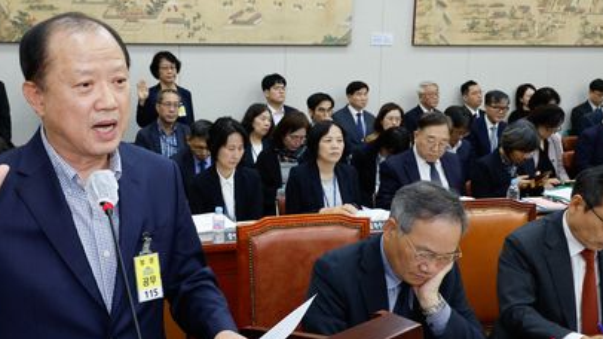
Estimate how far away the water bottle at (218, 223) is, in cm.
337.2
